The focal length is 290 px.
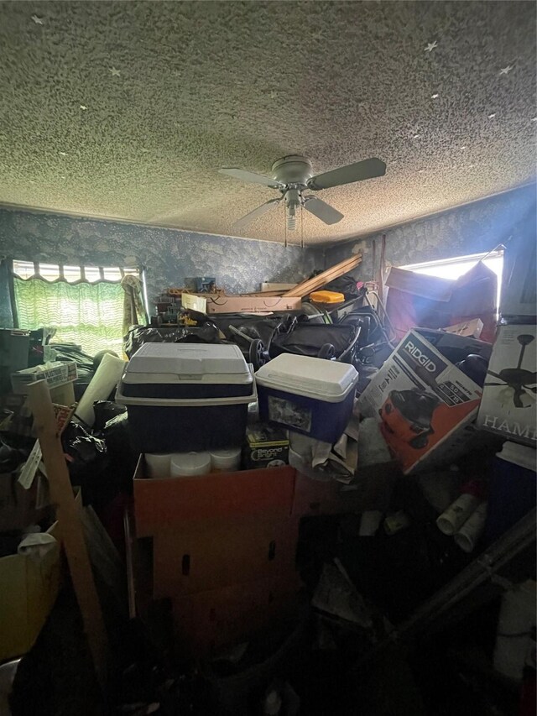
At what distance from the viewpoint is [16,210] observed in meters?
2.32

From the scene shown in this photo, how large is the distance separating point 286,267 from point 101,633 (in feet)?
11.7

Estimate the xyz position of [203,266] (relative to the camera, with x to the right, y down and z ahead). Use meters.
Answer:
(-0.72, -1.02, 3.20)

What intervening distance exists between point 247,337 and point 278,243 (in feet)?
6.75

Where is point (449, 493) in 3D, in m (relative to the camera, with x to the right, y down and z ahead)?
(0.59, 0.44, 0.94)

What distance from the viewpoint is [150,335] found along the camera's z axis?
6.77ft

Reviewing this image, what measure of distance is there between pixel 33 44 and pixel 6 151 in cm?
87

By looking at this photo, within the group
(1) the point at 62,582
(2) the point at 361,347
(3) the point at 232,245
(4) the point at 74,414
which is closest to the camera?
(1) the point at 62,582

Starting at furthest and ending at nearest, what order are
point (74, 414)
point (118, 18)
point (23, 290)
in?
1. point (23, 290)
2. point (74, 414)
3. point (118, 18)

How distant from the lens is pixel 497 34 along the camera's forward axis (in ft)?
2.64

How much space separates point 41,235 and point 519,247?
316cm

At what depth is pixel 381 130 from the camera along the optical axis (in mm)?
1297

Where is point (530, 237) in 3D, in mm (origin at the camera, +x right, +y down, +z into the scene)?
(642, -296, 703)

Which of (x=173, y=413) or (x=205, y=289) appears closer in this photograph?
(x=173, y=413)

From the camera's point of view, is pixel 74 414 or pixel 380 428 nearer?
pixel 380 428

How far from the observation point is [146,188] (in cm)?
192

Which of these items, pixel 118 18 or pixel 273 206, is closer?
pixel 118 18

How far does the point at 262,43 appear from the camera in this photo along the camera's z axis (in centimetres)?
82

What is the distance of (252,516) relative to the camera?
960 millimetres

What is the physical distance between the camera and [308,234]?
3.14m

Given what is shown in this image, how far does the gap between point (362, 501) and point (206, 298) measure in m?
1.96

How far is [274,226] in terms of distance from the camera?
2.82 meters

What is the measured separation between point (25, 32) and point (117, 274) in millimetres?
2173
